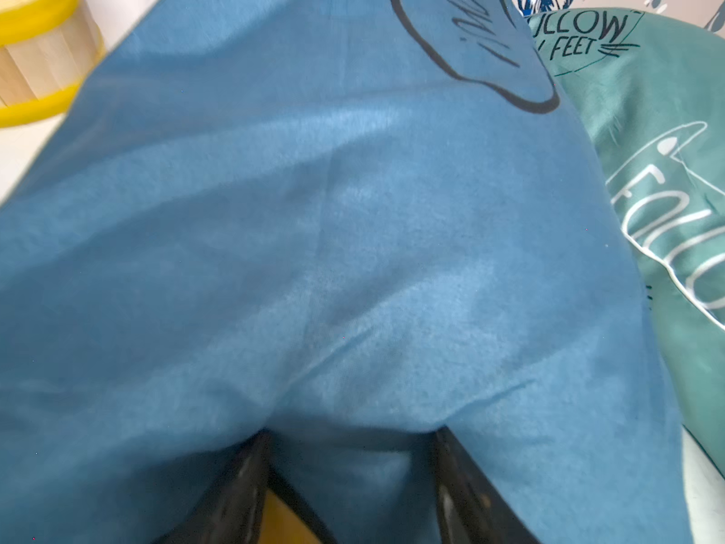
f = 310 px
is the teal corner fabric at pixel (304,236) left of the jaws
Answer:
yes
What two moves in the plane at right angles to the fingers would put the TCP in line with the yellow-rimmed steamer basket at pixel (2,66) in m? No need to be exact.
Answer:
left by 0.23 m, up by 0.11 m
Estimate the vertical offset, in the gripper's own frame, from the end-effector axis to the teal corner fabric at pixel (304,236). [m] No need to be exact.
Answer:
up by 0.06 m
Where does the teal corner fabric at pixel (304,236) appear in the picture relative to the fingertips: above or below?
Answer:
above
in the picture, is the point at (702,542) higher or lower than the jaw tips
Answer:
lower
